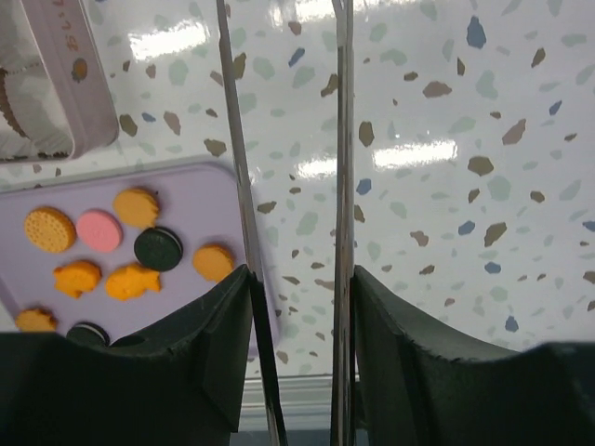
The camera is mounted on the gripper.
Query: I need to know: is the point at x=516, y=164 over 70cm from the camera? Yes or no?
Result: no
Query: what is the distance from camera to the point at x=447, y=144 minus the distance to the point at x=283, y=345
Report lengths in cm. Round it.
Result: approx. -11cm
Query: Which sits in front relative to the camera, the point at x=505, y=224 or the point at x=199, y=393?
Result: the point at x=199, y=393
